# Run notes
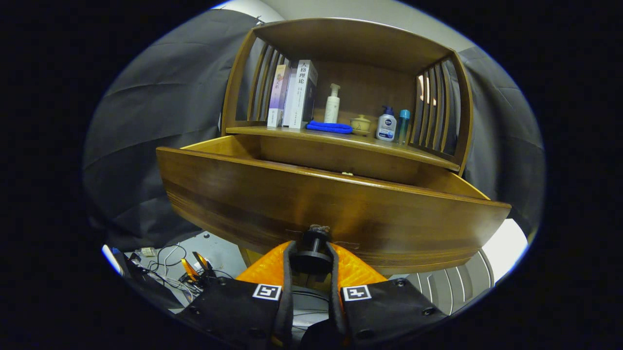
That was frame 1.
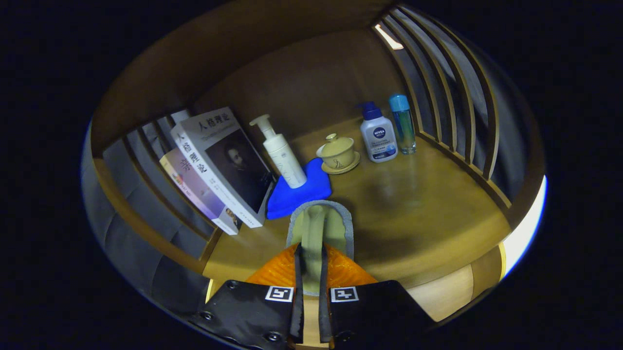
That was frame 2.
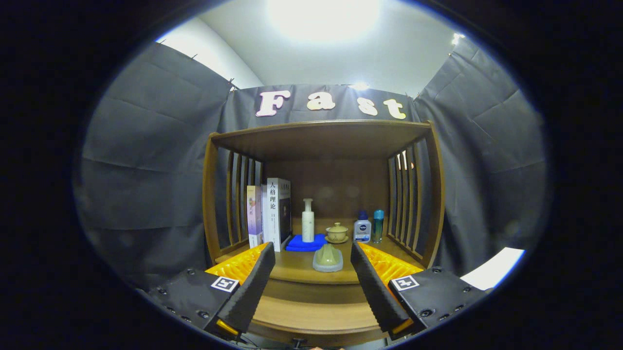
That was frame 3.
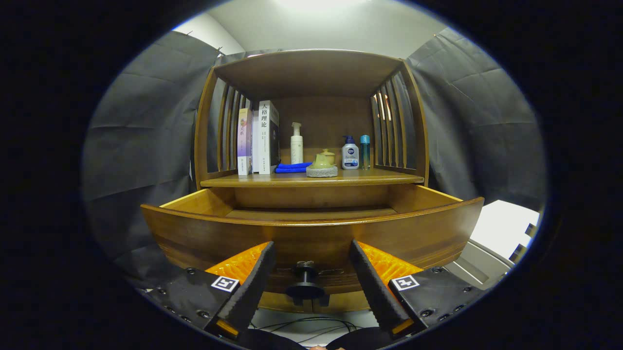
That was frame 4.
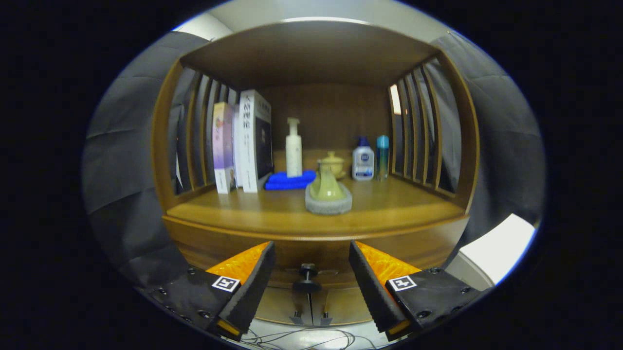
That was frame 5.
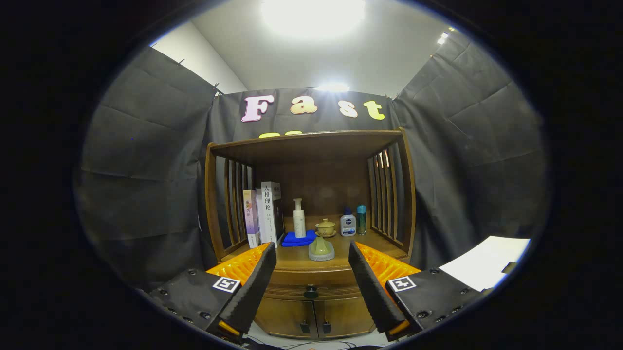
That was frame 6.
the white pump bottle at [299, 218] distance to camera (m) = 0.596
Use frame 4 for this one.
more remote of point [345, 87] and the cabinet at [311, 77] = point [345, 87]
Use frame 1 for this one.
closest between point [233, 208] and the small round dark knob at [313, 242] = small round dark knob at [313, 242]
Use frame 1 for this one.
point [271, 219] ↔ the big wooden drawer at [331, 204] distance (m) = 0.062
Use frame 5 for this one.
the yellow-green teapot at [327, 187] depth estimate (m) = 0.244
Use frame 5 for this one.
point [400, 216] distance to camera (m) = 0.203
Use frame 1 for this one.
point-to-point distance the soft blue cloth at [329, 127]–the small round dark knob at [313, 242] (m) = 0.400
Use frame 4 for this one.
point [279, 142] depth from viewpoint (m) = 0.637
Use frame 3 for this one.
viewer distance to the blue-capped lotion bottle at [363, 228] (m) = 0.521
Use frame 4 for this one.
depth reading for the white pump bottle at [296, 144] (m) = 0.538
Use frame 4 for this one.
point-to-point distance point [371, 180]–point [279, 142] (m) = 0.459
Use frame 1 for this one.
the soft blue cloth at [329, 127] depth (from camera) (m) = 0.445
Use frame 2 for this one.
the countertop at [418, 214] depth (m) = 0.177
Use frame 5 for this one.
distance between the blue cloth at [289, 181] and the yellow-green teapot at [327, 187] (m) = 0.144
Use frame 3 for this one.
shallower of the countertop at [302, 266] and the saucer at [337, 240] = countertop
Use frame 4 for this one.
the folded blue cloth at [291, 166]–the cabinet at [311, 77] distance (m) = 0.363
